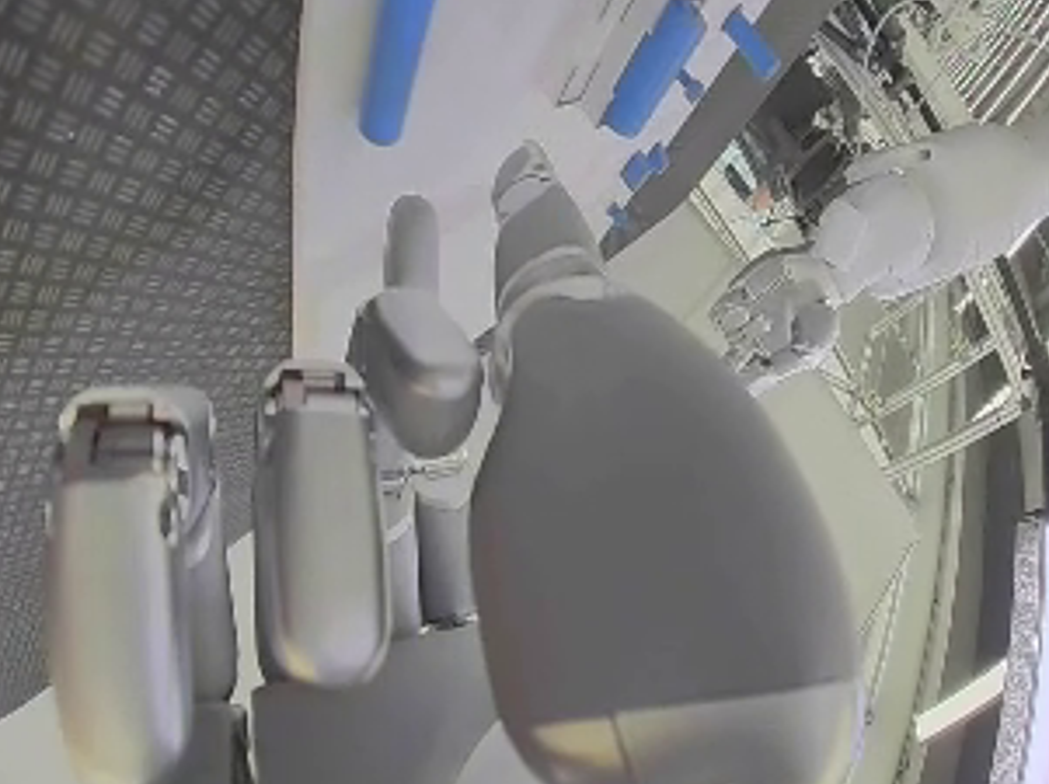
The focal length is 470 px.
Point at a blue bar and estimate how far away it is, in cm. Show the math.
Pixel: (663, 54)
Edges: (614, 126), (695, 5)
Span in the image = sqrt((695 - 614)^2 + (126 - 5)^2) = 146 px
Actual span: about 6.3 cm
Distance = focal length * actual span / span in the image = 470 * 6.3 / 146 = 20.3 cm
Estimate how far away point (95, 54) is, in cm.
7.2
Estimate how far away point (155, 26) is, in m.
0.079
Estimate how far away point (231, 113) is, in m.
0.112
